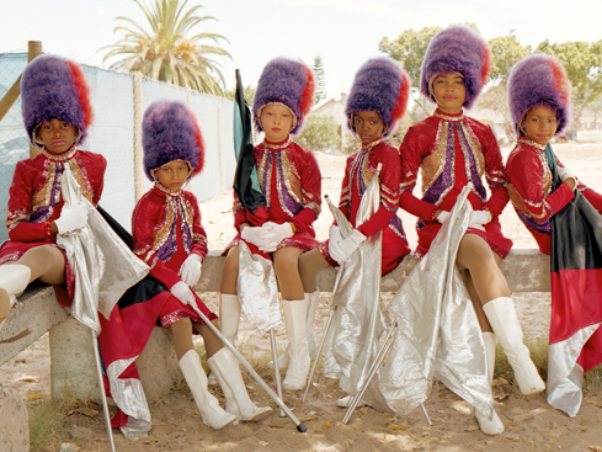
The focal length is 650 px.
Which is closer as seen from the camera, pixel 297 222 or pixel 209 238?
pixel 297 222

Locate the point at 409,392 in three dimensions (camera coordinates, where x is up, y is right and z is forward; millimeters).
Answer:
(-755, 494, 2961)

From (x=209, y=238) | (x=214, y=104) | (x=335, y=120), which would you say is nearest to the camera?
(x=209, y=238)

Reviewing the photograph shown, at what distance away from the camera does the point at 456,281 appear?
3.10 metres

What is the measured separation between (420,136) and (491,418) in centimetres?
145

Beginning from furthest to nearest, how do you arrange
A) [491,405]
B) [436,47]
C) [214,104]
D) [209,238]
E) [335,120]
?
[335,120] → [214,104] → [209,238] → [436,47] → [491,405]

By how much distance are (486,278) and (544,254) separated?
57 cm

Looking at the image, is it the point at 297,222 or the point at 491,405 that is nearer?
the point at 491,405

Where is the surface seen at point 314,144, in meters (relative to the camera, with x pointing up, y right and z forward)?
(3.63, 0.62, 29.18)

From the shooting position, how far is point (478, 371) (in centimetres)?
294

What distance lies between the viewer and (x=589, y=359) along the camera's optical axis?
324 cm

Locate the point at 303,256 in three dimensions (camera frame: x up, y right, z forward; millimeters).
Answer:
(-161, 16, 3443)

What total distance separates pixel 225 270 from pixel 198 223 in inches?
12.9

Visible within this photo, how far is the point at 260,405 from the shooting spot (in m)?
3.42

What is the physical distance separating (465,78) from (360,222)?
3.17 feet

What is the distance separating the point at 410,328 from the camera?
307cm

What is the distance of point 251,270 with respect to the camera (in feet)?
11.2

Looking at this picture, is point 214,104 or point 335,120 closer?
point 214,104

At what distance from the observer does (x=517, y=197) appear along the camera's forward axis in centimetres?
334

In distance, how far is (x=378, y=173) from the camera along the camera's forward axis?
3.31 meters

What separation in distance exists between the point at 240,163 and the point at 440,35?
4.24 feet

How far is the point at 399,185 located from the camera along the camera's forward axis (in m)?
3.36

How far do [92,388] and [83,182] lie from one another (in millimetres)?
1055
